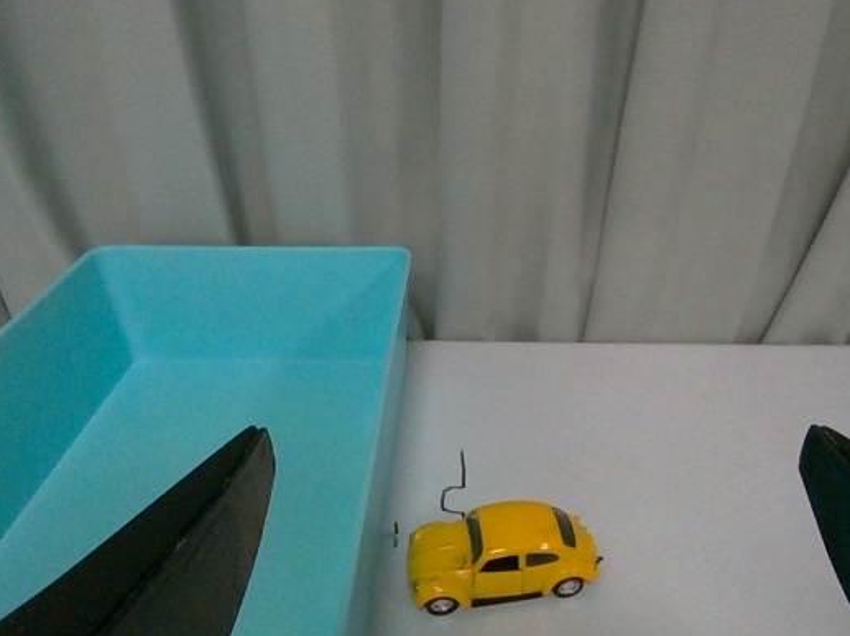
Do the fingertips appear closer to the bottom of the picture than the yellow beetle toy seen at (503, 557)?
No.

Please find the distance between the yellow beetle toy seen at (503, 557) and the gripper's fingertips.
Roughly 26.5cm.

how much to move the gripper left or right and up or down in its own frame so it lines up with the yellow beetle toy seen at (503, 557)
Right by 1.0cm; down by 22.0cm.

